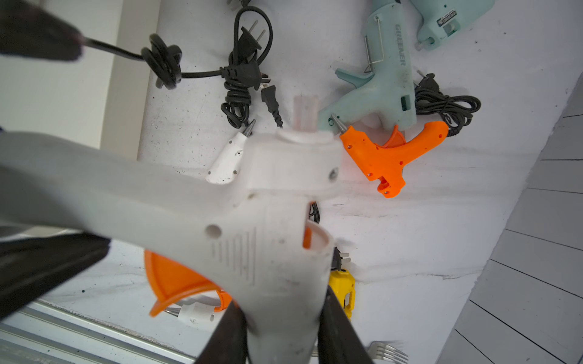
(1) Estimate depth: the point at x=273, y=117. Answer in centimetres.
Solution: 27.2 cm from the camera.
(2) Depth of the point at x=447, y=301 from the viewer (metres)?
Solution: 0.332 m.
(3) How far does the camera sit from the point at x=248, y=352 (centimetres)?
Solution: It's roughly 7.6 cm from the lens.
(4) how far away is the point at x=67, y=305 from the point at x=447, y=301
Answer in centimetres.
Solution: Best guess: 55.5 cm.
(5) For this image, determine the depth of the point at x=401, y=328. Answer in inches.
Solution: The point at x=401, y=328 sits about 12.8 in away.
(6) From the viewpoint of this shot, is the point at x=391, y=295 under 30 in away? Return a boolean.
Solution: True
